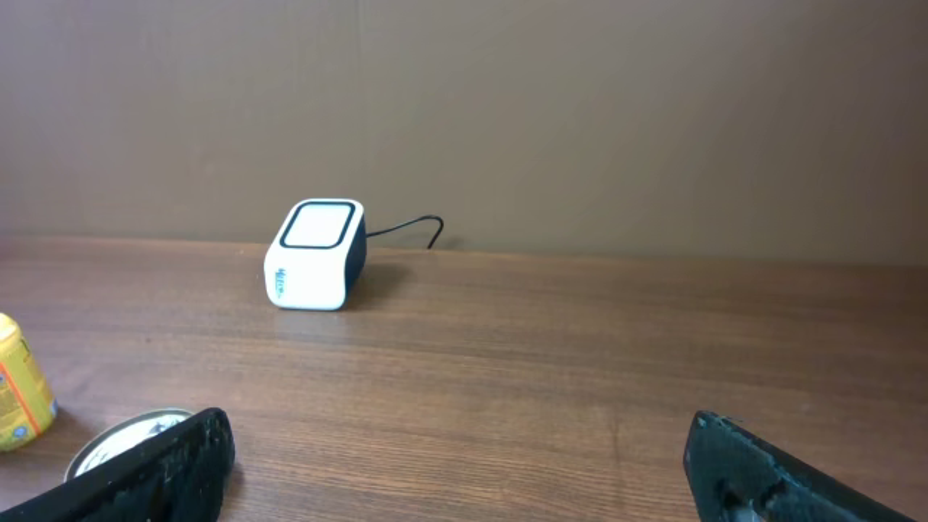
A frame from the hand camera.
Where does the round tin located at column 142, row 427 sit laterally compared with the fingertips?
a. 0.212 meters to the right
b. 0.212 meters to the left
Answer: b
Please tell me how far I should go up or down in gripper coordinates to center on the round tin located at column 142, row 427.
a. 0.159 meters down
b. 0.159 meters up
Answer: a
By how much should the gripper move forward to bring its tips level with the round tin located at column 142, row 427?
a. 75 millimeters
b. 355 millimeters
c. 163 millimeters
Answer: c
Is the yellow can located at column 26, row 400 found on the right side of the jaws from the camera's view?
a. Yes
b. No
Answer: b
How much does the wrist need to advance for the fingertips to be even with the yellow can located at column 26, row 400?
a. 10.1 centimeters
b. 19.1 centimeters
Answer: b
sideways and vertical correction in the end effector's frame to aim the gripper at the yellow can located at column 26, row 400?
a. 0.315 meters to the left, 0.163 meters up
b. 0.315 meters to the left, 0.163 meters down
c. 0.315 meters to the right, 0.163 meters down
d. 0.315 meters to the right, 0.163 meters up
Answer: b
